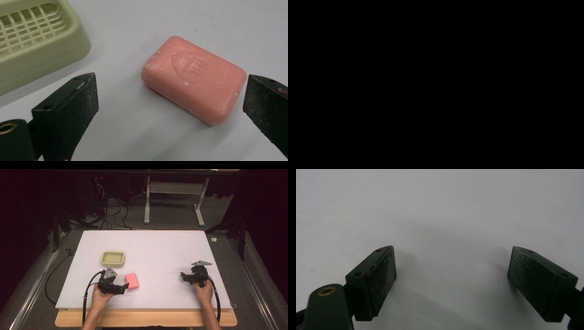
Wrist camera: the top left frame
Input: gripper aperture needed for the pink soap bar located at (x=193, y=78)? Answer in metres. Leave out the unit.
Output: 0.052
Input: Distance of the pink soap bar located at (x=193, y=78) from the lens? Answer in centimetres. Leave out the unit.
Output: 13.1
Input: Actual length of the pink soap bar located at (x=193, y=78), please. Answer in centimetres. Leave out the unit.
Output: 7.3
